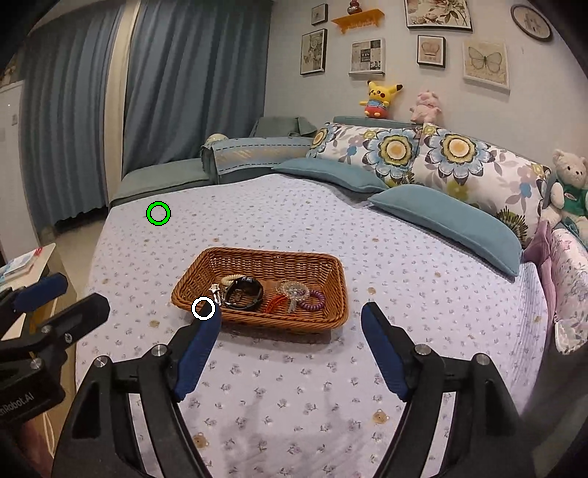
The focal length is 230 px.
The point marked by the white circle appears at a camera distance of 4.1 inches.
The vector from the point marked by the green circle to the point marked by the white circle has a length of 32.8 inches.
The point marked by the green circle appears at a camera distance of 30.3 inches.
